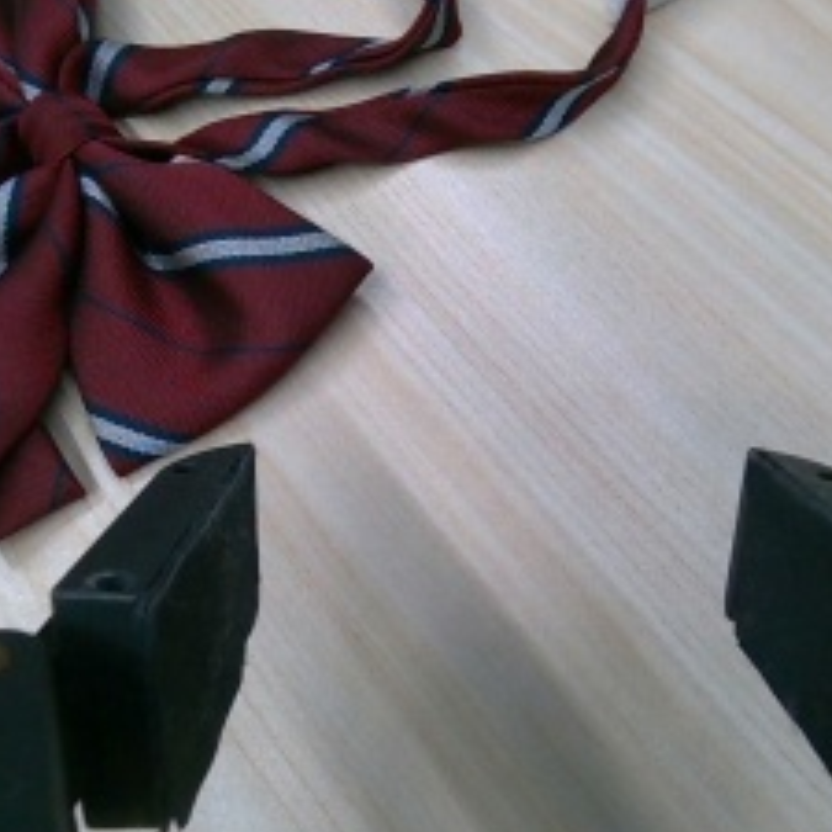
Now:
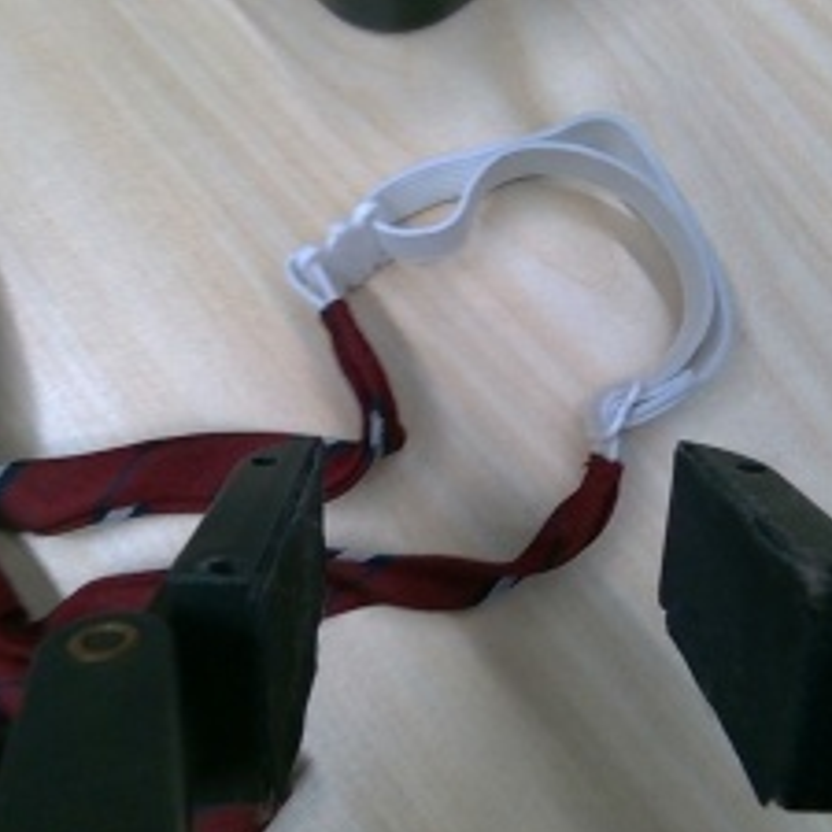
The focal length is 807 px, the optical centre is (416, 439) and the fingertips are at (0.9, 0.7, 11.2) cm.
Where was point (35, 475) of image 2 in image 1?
[147, 52]
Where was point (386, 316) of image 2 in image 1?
out of view
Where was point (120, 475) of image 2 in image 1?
[217, 52]
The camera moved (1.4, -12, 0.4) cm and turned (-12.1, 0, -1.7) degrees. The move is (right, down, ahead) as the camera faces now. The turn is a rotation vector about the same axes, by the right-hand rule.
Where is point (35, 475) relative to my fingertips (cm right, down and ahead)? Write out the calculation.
Same point in image 1: (147, 52)
Lens distortion: small
Without the rotation = (147, 52) rotated by (12.1, 0, 1.7) degrees = (125, -195)
Disparity in y = -195 - 475 = -670 px
Pixels from centre = -195 - 439 = -634 px
Depth = (focal length × move down - pixels from centre × move ahead) / disparity = (807 × (-12) - (-634) × 0.4) / (-670) = (-9684 - (-253.6)) / (-670) = -9430.4 / (-670) = 14.1 cm
Right of the camera = (x - centre x) × depth / focal length = (35 - 416) × 14.1 / 807 = -6.7 cm
Down from the camera = (y - centre y) × depth / focal length = (475 - 439) × 14.1 / 807 = 0.6 cm
Offset = (right, down, depth) - fingertips = (-6.7, 0.6, 14.1) - (0.9, 0.7, 11.2) = (-7.6, -0.1, 2.9) cm
Between the fingers? no
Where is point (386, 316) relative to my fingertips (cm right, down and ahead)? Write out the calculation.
Same point in image 1: out of view, so can't triangulate
Depth ≈ 14.8 cm
Right of the camera = (x - centre x) × depth / focal length = (386 - 416) × 14.8 / 807 = -0.6 cm
Down from the camera = (y - centre y) × depth / focal length = (316 - 439) × 14.8 / 807 = -2.3 cm
Offset = (right, down, depth) - fingertips = (-0.6, -2.3, 14.8) - (0.9, 0.7, 11.2) = (-1.5, -3.0, 3.6) cm
Between the fingers? no
